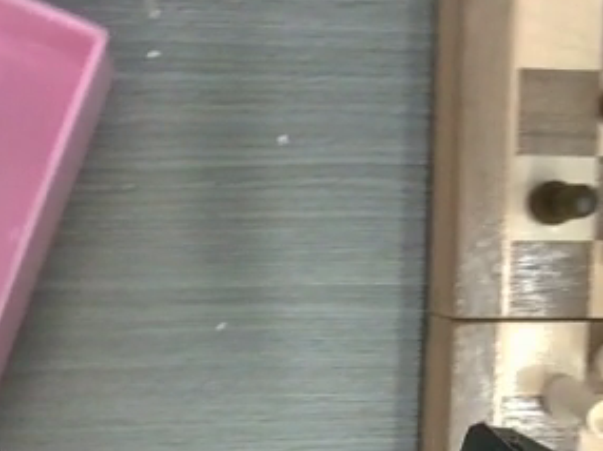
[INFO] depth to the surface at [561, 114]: 30 centimeters
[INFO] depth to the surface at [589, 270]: 30 centimeters
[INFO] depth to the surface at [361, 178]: 32 centimeters
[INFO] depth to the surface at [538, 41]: 30 centimeters
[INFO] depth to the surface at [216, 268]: 31 centimeters
